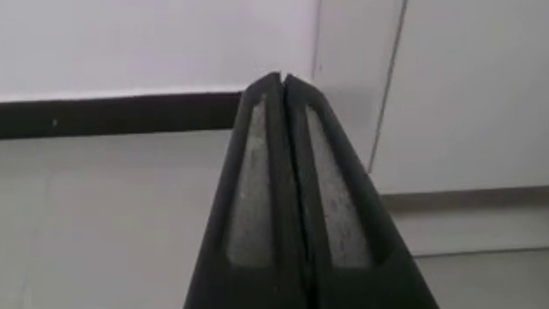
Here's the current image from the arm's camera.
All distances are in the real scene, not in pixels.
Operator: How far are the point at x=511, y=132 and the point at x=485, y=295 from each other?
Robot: 183 mm.
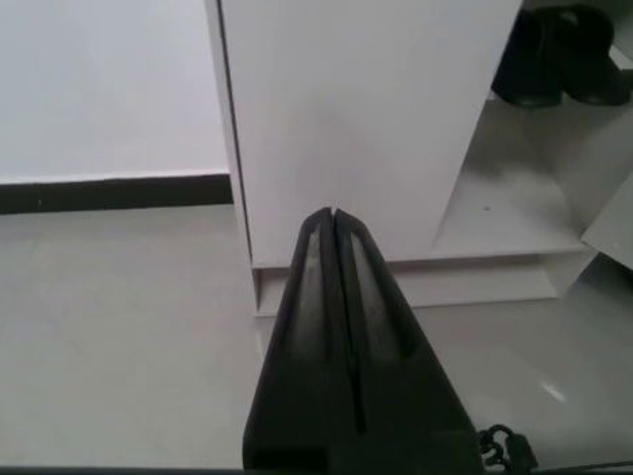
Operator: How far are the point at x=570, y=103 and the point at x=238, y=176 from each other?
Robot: 380 mm.
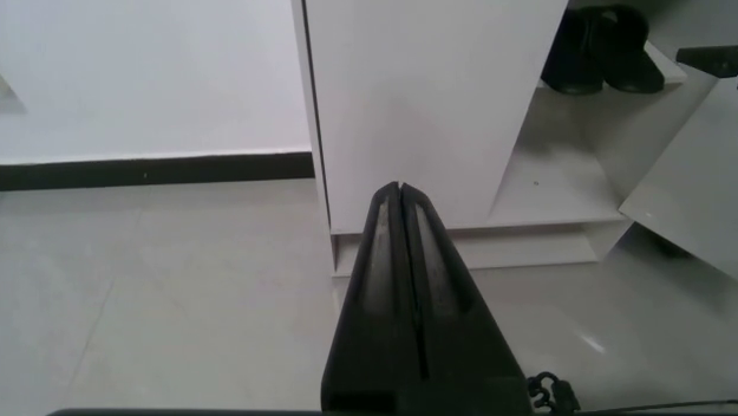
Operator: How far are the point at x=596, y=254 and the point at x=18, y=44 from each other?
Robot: 802 mm.
